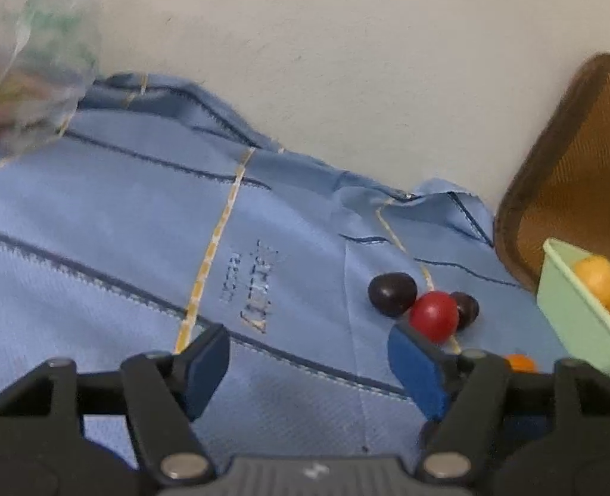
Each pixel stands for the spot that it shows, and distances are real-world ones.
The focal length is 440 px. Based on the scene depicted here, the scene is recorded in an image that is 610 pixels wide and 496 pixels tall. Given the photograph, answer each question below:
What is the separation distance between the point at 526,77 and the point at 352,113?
19.4 cm

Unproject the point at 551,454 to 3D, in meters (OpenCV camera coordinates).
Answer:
(0.038, 0.033, 0.056)

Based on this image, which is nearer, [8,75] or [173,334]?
[173,334]

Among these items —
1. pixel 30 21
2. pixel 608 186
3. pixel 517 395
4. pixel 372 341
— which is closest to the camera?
pixel 517 395

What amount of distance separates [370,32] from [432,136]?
0.413 ft

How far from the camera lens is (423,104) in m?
0.411

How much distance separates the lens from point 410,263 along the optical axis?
32.8cm

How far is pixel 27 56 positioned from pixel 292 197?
23.9 centimetres

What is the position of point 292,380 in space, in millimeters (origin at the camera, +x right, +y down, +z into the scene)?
(-5, 57, 185)

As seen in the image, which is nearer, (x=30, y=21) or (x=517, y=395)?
(x=517, y=395)

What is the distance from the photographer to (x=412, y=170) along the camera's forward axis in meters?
0.449

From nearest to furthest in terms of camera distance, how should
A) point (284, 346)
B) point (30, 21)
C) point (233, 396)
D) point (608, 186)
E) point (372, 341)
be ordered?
point (233, 396) < point (284, 346) < point (372, 341) < point (30, 21) < point (608, 186)

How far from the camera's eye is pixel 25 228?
0.191m

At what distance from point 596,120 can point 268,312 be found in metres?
0.423

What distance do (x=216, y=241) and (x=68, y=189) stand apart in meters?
0.097

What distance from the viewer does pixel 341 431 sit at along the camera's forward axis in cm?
17.0

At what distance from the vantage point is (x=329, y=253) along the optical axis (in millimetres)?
297

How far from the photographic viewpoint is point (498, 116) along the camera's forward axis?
16.59 inches

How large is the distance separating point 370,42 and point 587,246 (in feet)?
1.271

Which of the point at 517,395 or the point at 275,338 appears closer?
the point at 517,395

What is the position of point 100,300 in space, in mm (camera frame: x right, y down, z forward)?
(-88, 23, 177)

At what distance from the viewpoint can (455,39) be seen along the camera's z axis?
1.231 ft

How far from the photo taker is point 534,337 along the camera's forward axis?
30.2 cm
